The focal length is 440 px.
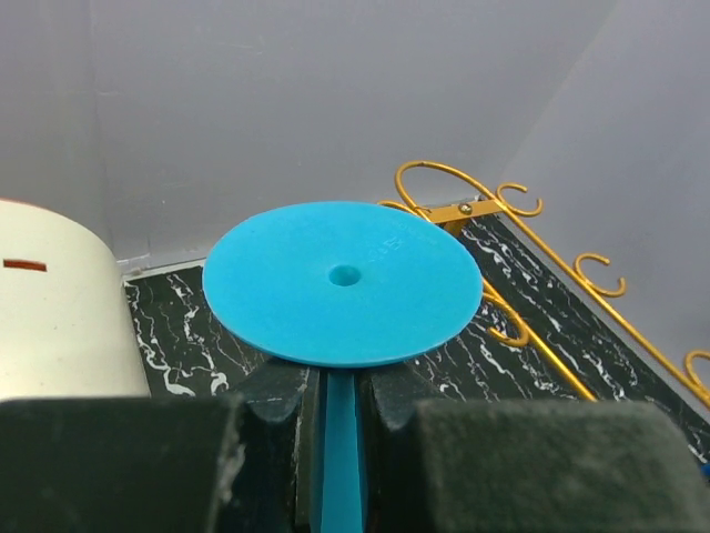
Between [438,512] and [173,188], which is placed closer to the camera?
[438,512]

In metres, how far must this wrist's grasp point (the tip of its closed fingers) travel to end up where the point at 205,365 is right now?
0.41

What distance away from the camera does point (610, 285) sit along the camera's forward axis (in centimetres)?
80.5

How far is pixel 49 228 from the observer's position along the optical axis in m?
0.29

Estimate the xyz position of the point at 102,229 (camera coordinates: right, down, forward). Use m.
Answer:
(-0.298, -0.049, 0.527)

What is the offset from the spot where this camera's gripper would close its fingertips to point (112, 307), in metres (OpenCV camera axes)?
(-0.165, 0.008, 0.159)

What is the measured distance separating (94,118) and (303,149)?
0.26 m

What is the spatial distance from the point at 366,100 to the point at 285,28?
16.8 cm

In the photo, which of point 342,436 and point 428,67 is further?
point 428,67

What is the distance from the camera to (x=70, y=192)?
1.555 feet

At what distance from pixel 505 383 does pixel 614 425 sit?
64.1cm

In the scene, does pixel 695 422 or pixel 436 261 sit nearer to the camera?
pixel 436 261

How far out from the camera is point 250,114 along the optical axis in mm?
528

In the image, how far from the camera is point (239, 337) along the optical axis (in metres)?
0.10

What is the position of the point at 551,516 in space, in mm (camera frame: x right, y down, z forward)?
(14, 17, 29)

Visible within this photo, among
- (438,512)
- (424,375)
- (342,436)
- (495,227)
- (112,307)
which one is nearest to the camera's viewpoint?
(438,512)

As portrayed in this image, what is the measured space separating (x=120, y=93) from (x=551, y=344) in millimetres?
692

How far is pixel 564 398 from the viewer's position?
634 millimetres

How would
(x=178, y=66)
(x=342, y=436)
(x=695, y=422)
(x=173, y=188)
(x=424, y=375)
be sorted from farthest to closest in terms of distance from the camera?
(x=695, y=422)
(x=424, y=375)
(x=173, y=188)
(x=178, y=66)
(x=342, y=436)

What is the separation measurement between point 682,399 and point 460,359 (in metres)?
0.40

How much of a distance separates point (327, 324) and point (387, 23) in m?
0.55

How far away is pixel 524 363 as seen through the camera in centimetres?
65.8

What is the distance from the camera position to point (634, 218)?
0.75m

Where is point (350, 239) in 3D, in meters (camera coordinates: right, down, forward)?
(0.001, -0.009, 0.126)

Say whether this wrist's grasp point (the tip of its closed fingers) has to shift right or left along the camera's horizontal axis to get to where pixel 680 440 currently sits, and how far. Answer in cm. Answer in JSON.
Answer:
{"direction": "right", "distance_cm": 2.7}

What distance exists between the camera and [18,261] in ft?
0.86

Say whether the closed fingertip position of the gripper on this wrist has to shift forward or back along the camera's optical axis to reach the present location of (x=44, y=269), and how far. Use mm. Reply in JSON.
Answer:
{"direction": "forward", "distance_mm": 121}
